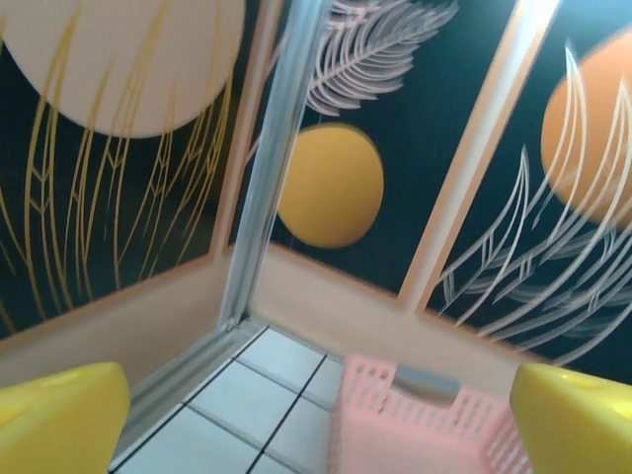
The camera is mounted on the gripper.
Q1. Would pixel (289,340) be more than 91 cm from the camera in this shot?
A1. no

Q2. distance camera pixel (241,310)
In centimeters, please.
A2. approximately 65.0 cm

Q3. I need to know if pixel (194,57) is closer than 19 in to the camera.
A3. yes

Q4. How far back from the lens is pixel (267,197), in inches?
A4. approximately 23.2 in

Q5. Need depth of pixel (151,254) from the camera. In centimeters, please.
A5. approximately 42.7 cm

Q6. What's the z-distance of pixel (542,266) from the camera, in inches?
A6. approximately 19.2 in

